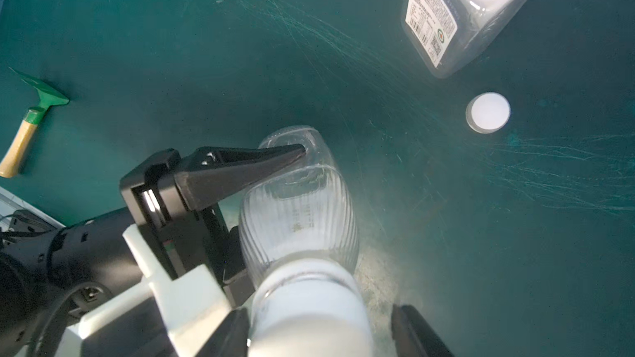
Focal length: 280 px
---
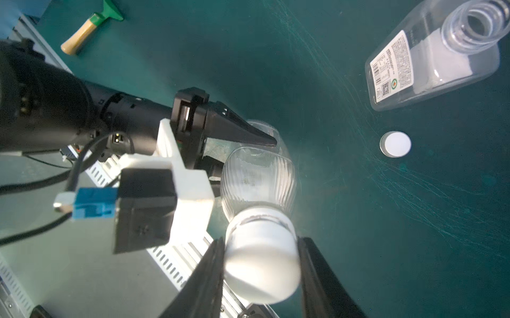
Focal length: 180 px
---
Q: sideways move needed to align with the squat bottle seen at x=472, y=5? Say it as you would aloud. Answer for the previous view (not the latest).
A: right by ten centimetres
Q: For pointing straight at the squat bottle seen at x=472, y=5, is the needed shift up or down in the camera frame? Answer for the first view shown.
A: up
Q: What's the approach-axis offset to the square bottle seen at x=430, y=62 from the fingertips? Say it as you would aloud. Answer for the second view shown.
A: thirteen centimetres
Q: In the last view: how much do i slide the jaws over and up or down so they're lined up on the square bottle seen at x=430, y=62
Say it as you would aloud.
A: right by sixteen centimetres, up by eight centimetres
